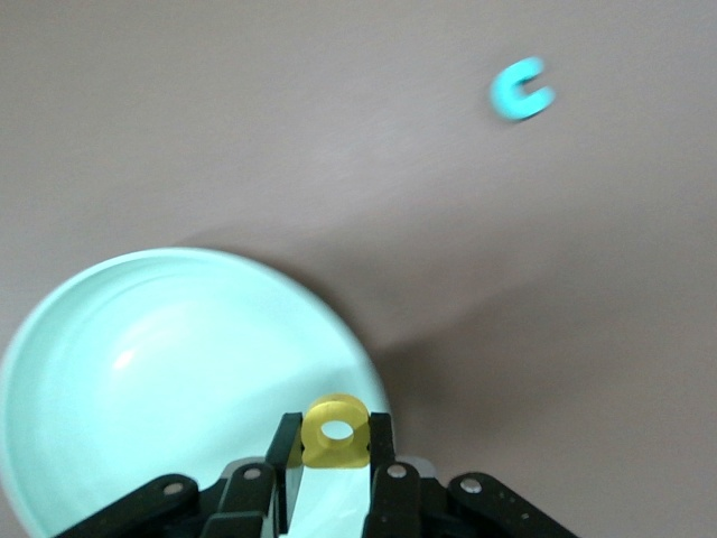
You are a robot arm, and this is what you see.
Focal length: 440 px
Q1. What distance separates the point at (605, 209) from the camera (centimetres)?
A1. 21 centimetres

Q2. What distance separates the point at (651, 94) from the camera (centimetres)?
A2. 20 centimetres

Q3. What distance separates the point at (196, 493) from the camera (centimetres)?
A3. 11 centimetres

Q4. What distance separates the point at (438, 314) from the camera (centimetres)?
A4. 22 centimetres

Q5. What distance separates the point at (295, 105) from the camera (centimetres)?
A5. 21 centimetres

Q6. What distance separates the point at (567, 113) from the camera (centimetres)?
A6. 20 centimetres

